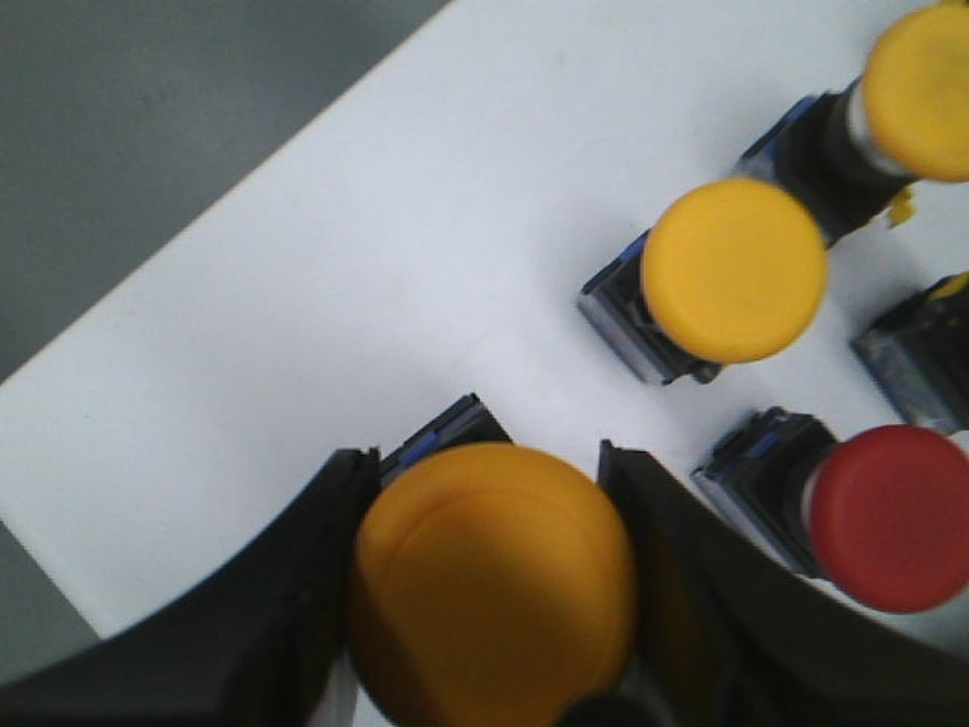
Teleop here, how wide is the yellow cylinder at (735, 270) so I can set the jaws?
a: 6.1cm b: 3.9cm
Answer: b: 3.9cm
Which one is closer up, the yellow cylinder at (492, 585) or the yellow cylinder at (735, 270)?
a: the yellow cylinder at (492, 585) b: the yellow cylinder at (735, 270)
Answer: a: the yellow cylinder at (492, 585)
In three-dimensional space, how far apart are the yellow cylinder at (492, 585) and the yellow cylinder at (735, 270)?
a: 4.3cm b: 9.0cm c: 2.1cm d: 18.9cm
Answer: b: 9.0cm
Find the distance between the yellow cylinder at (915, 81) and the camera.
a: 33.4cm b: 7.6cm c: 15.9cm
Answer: c: 15.9cm
